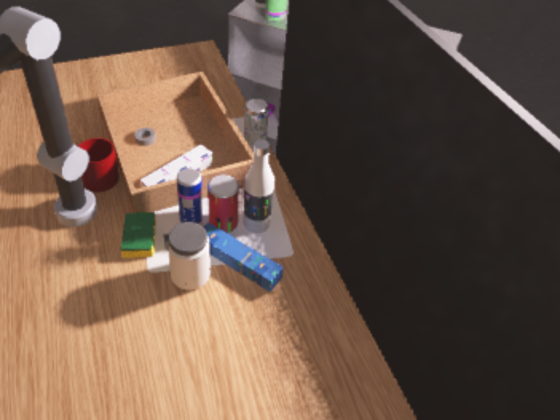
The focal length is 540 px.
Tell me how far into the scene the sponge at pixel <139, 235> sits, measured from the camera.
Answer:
Approximately 113.2 centimetres
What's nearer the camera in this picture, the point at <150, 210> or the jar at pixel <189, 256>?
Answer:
The jar at pixel <189, 256>
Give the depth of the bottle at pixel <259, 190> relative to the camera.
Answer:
Approximately 110.5 centimetres
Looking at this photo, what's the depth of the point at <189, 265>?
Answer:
Approximately 102.7 centimetres
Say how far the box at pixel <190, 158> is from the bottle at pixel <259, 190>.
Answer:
Approximately 26.5 centimetres
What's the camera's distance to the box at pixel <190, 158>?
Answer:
Approximately 128.8 centimetres
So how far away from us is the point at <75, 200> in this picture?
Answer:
Approximately 113.7 centimetres
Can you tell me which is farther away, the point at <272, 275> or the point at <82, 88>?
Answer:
The point at <82, 88>
